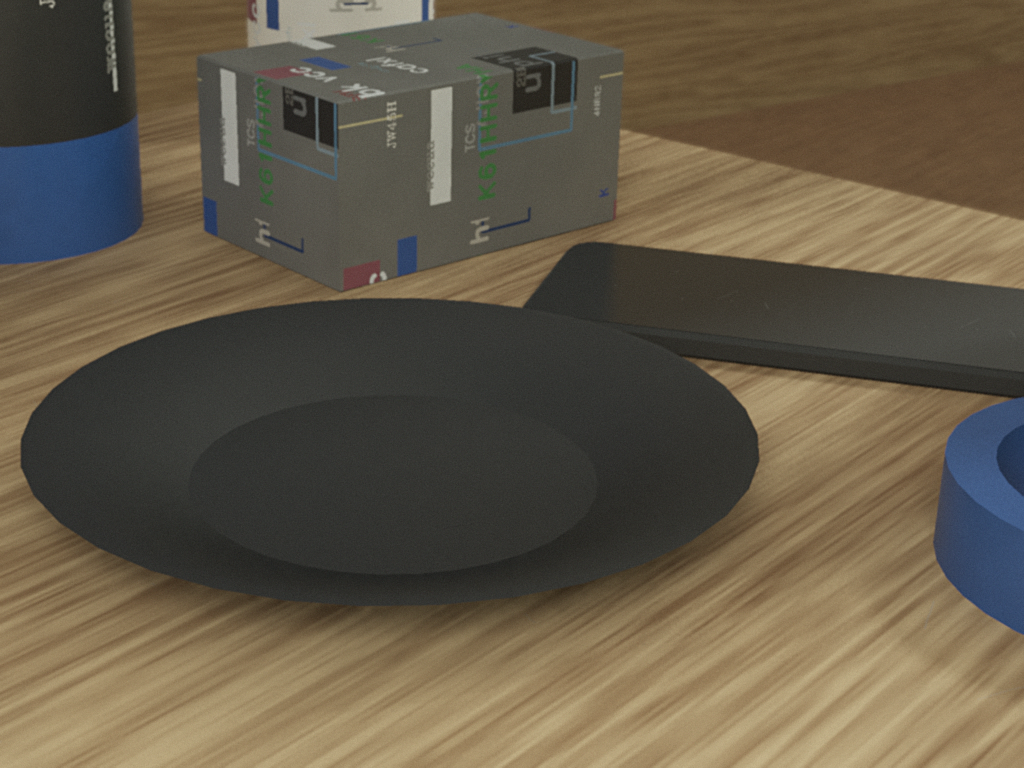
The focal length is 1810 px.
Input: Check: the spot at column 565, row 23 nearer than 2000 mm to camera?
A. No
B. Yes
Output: A. No
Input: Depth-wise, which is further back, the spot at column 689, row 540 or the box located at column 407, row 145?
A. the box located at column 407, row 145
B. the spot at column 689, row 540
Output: A. the box located at column 407, row 145
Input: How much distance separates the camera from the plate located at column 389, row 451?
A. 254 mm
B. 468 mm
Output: B. 468 mm
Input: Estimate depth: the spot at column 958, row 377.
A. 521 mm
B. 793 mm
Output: A. 521 mm
